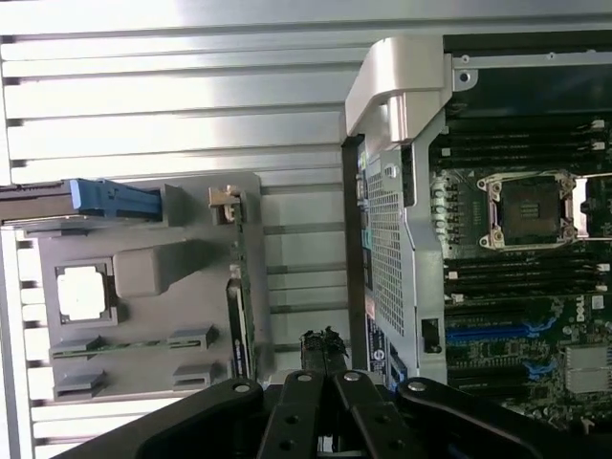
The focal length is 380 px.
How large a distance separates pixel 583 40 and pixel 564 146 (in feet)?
0.586

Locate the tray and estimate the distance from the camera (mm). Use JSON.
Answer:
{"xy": [154, 263], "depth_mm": 226}

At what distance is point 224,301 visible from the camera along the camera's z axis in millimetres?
370

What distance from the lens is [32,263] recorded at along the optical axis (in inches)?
14.54

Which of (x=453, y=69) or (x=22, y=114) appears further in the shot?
(x=22, y=114)

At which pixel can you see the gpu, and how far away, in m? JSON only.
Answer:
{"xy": [241, 296], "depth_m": 0.293}

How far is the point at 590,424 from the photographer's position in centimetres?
37.2

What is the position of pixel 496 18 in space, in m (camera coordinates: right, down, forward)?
(0.189, -0.212, 0.366)

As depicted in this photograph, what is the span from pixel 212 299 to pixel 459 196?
0.258 meters

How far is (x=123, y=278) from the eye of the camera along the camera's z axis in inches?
8.90

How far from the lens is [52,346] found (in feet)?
1.149

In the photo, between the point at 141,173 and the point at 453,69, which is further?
the point at 141,173

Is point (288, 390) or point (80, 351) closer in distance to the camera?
point (288, 390)

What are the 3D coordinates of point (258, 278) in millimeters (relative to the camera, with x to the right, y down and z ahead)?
(-46, 44, 372)

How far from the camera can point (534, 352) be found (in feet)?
1.214

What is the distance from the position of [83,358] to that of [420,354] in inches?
11.84

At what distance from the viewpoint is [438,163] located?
35.7 cm

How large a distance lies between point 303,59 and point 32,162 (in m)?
0.286

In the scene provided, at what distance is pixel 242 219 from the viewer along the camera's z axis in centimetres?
32.4
